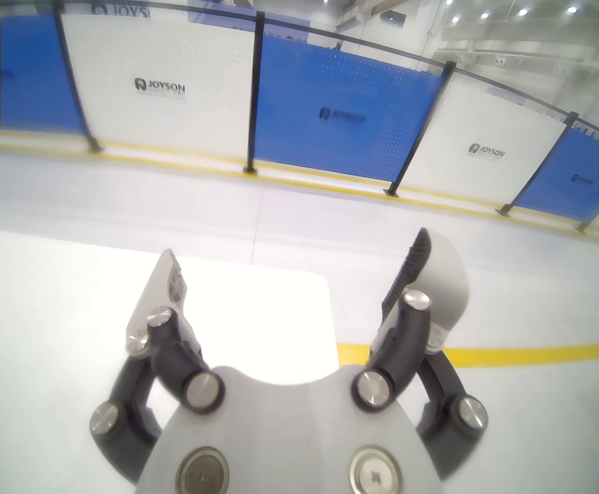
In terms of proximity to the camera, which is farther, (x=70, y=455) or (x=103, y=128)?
(x=103, y=128)

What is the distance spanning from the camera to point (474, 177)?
2279 millimetres

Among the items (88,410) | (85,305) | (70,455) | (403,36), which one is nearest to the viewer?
(70,455)

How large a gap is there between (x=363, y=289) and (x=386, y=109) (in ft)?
5.026

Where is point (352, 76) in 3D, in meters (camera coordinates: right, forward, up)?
(0.454, 1.696, 1.274)

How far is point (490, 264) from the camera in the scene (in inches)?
66.31

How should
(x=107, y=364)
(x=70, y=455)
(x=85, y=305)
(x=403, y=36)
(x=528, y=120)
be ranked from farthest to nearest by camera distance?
(x=528, y=120)
(x=403, y=36)
(x=85, y=305)
(x=107, y=364)
(x=70, y=455)

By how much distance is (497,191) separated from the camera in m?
2.394

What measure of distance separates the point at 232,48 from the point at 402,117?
145.7 cm

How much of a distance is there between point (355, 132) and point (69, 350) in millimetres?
2180

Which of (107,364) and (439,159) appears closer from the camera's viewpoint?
(107,364)

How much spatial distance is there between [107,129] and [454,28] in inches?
119.32

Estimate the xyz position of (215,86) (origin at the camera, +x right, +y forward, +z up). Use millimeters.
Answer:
(-618, 1739, 1214)

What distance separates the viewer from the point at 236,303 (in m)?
0.418

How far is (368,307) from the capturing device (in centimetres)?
121.7

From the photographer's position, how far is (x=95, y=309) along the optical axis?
36.3 centimetres

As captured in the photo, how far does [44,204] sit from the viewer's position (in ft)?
4.703

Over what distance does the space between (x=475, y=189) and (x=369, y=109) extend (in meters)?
1.549

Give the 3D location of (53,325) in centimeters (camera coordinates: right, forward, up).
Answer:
(-37.8, 33.0, -13.4)

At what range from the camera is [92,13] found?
1411mm

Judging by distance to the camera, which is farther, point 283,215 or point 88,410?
point 283,215

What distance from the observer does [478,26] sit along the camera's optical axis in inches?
60.89

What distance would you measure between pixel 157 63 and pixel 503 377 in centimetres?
295.5
